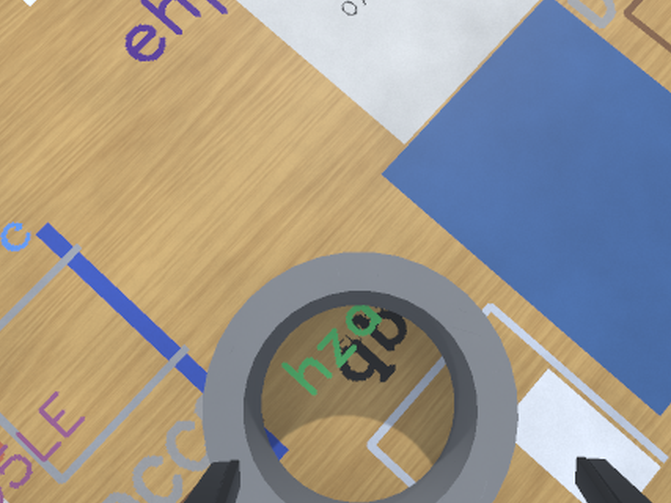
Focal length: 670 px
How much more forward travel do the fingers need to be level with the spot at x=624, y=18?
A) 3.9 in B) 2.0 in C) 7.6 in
C)

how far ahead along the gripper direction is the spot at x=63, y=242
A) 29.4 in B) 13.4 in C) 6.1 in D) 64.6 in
C)

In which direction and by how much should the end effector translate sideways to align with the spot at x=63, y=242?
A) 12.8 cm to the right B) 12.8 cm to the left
B)

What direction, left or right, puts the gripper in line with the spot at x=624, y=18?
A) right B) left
A)

